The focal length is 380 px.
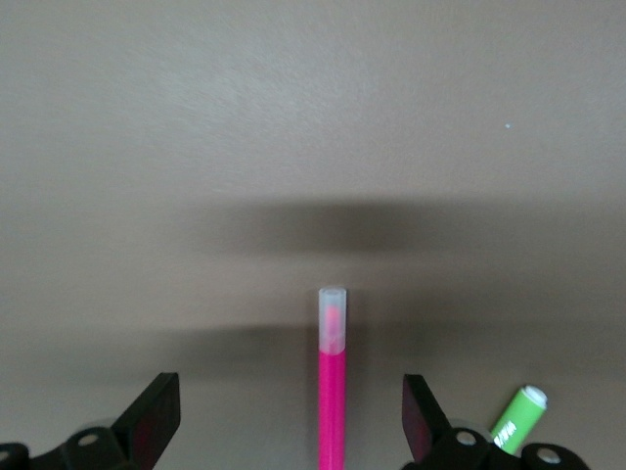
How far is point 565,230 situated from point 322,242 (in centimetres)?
13.6

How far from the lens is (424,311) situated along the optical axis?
0.722ft

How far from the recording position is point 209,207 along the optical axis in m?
0.207

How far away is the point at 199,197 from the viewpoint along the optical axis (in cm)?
20.6

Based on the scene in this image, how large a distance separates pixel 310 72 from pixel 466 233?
0.394ft

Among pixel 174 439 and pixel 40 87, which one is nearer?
pixel 40 87

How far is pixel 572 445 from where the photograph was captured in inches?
9.39

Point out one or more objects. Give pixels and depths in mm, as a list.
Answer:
- lime-green pen (518,418): 221 mm
- pink marker (332,393): 223 mm

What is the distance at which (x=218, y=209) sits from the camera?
20.8cm

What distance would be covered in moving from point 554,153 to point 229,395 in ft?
0.759

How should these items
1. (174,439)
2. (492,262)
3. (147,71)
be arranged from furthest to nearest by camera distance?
(174,439), (492,262), (147,71)

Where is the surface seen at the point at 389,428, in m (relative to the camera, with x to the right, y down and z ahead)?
(0.046, 0.119, 0.237)

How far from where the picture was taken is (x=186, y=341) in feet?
0.736

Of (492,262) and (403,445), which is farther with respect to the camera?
(403,445)

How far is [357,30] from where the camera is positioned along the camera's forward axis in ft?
0.619

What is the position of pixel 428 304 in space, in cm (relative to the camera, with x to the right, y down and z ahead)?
(6.5, 3.7, 21.9)

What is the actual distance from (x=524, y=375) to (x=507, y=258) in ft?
0.248

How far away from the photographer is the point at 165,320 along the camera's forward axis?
0.222m
